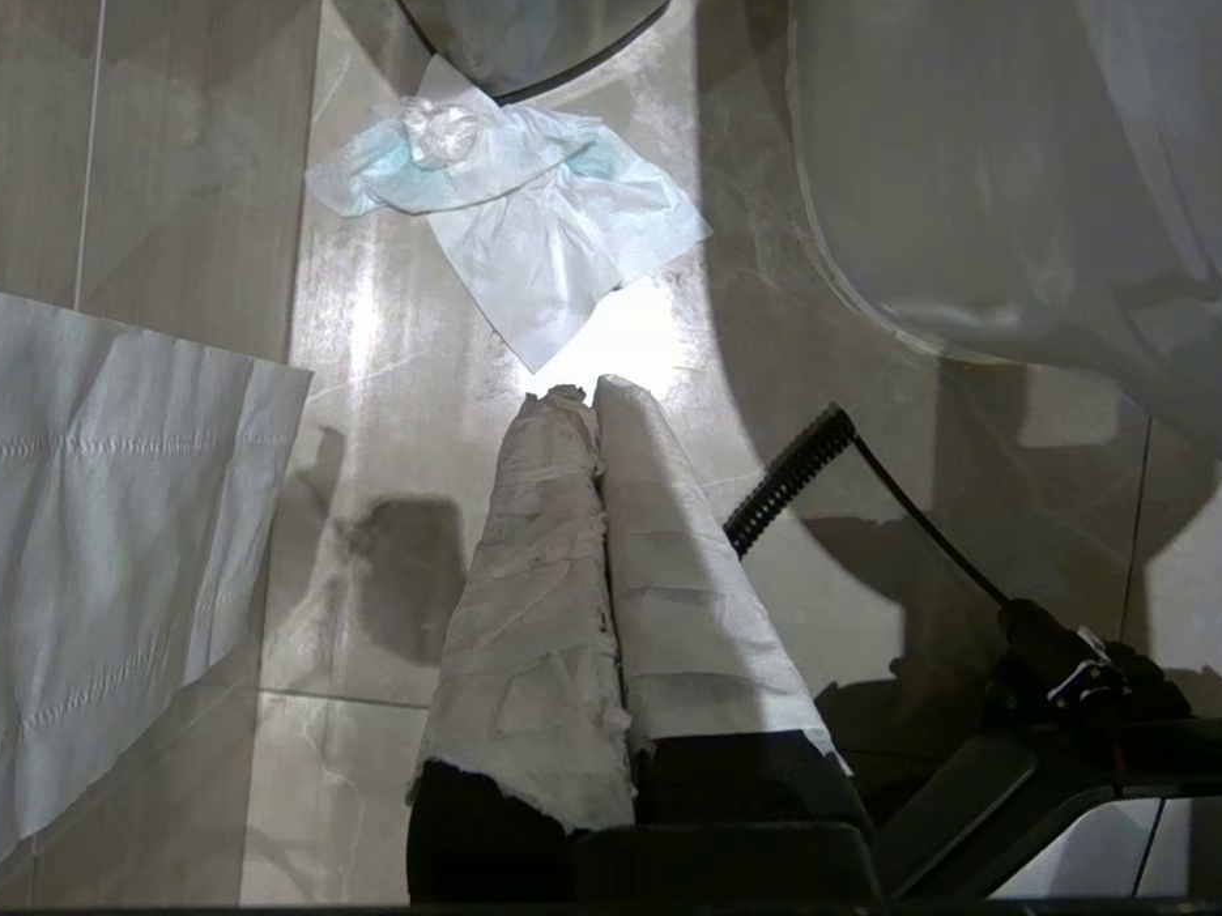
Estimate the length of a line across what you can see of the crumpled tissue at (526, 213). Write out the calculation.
Real span ~ 19.1 cm
Edges: (400, 114), (621, 288)
Span in the image = sqrt((621 - 400)**2 + (288 - 114)**2) = 281 px
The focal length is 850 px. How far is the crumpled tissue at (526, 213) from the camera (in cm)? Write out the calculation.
Depth = focal length * real span / span in the image = 850 * 19.1 / 281 = 57.8 cm
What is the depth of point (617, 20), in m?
0.528
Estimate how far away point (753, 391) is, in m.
0.583
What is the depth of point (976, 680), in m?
0.589
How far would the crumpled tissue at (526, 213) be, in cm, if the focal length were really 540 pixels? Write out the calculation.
Depth = focal length * real span / span in the image = 540 * 19.1 / 281 = 36.7 cm
